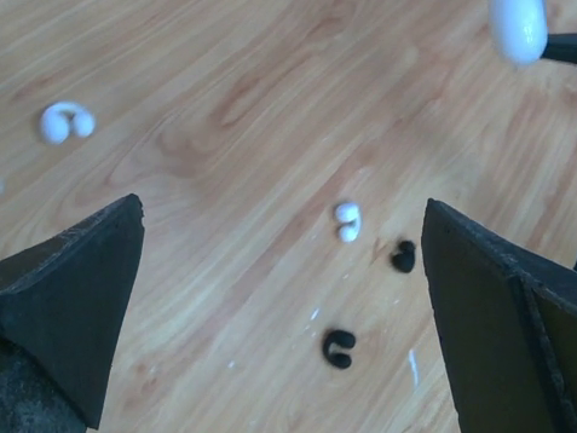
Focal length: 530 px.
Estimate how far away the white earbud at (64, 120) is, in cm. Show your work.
Physical size ≈ 2.8 cm
Edge pixels: (41, 127), (91, 114)
Size in pixels = √((91 − 41)² + (127 − 114)²) = 52 px
Depth = focal length × physical size / size in pixels = 530 × 2.8 / 52 = 28.5 cm
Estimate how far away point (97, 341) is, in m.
0.11
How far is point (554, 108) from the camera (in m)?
0.58
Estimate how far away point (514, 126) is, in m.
0.54
